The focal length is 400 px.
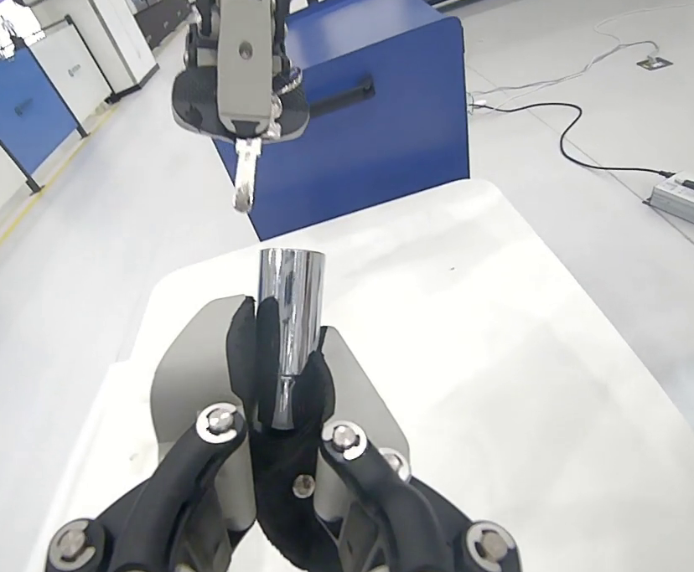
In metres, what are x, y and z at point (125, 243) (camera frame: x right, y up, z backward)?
(-1.308, 0.266, -2.258)

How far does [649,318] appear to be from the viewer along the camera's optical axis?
1.149 m

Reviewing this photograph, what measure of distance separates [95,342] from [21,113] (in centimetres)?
365.9

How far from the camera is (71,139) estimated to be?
14.897 feet

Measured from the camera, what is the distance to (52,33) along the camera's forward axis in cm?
450.2

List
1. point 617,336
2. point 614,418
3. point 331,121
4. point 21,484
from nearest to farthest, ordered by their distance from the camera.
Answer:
1. point 614,418
2. point 617,336
3. point 331,121
4. point 21,484

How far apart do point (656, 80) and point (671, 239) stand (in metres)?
1.213

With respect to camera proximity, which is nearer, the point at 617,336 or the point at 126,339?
the point at 617,336

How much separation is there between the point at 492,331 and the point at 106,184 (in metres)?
3.543

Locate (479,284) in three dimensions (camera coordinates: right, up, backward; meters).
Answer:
(0.159, 0.001, -0.515)

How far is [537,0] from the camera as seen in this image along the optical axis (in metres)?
3.465

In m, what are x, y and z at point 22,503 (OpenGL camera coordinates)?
(-1.070, -0.713, -1.084)

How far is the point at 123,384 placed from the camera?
19.23 inches

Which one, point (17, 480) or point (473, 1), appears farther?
point (473, 1)

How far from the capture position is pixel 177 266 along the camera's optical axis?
1.914m

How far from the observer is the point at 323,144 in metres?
0.696

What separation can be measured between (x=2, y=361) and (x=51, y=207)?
202.3 centimetres

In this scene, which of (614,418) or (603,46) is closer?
(614,418)

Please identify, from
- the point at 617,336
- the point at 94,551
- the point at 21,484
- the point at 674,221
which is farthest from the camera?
the point at 674,221

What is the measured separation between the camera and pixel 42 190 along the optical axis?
144.10 inches

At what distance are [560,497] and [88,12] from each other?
22.067ft

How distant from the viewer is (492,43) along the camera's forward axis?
3029mm
